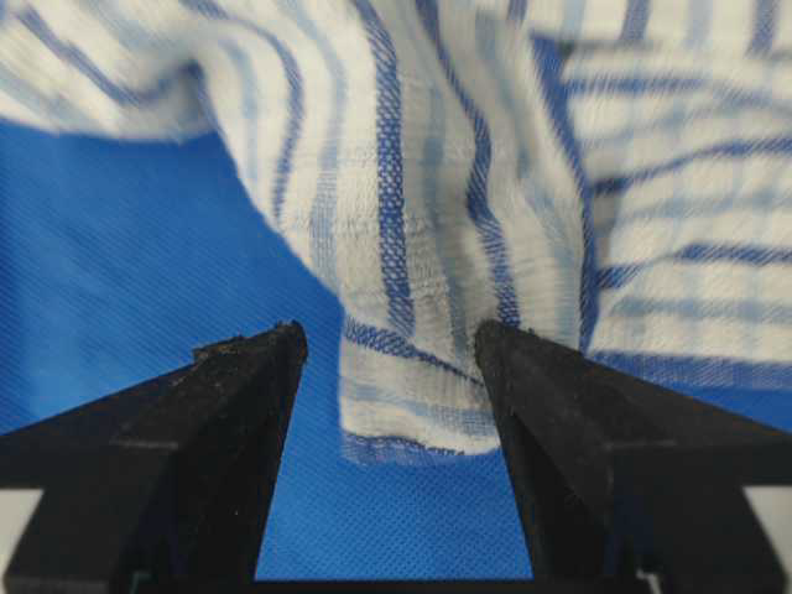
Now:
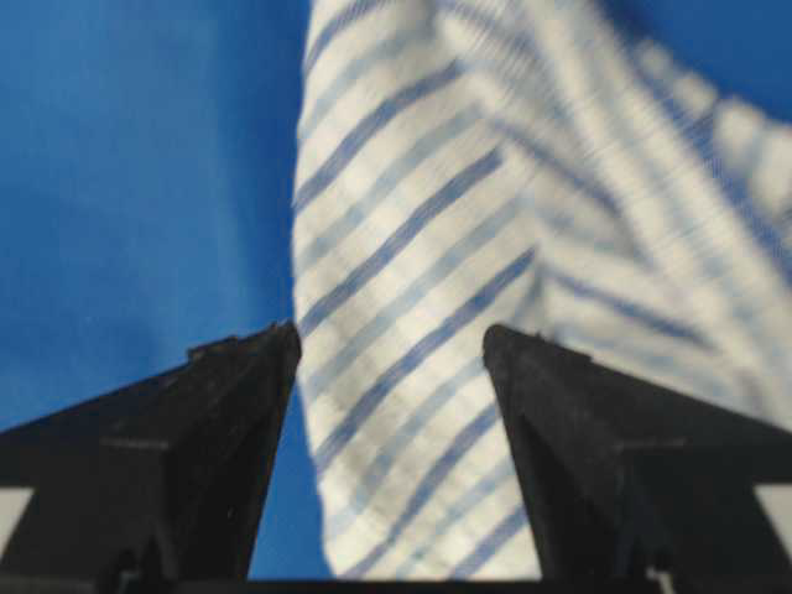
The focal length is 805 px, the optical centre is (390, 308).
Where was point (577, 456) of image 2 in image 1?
on the gripper
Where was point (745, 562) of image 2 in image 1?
on the gripper
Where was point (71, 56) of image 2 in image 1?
out of view
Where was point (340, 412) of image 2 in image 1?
hidden
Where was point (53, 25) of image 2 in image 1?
out of view
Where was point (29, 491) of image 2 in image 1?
on the gripper
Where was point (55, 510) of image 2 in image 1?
on the gripper
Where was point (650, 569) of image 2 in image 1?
on the gripper
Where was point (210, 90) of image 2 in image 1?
out of view
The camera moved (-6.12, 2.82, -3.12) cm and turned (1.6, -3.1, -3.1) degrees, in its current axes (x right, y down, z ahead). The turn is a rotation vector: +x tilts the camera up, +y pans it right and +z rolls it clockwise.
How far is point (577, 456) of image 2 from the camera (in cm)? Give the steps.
Same point in image 1: it moves with the camera, so can't triangulate
Depth ~ 10.2 cm
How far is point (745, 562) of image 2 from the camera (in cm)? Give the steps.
Same point in image 1: it moves with the camera, so can't triangulate
Depth ~ 7.7 cm
